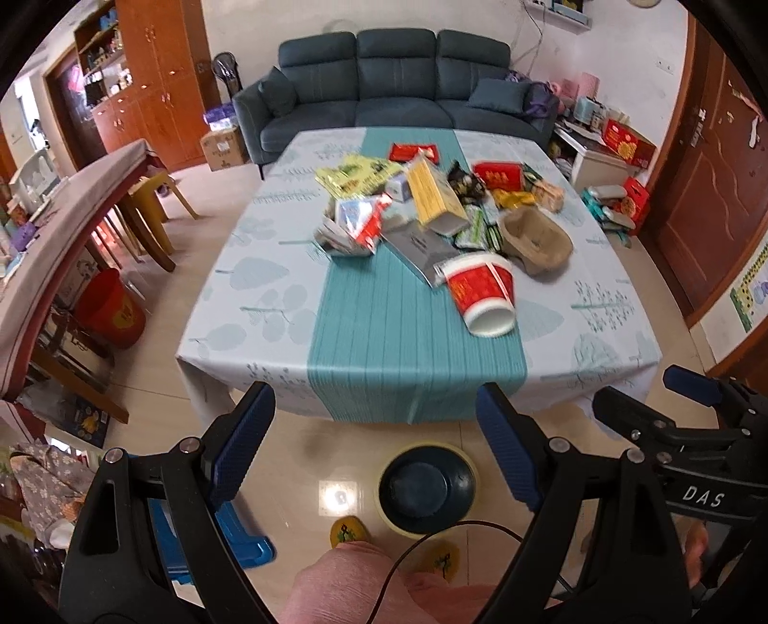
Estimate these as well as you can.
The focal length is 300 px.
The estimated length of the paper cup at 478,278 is 9.5 cm.
